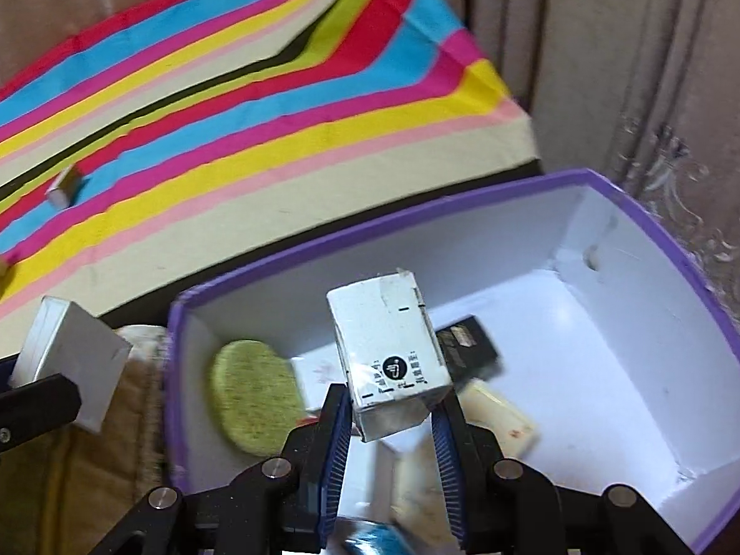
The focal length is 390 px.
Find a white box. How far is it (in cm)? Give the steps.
Pixel: (387, 343)
Edge pixels: (343, 367), (436, 340)
Size in pixels = √((436 − 343)² + (367 − 340)²) = 97 px
True size ≈ 2.3 cm
Depth = focal length × true size ÷ size in pixels = 390 × 2.3 ÷ 97 = 9.2 cm
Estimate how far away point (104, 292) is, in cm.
21.5
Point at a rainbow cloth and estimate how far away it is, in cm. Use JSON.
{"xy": [241, 112], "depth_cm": 34.9}
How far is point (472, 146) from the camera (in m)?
0.281
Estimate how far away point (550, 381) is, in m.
0.273
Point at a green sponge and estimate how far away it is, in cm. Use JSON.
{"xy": [255, 391], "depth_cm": 22.8}
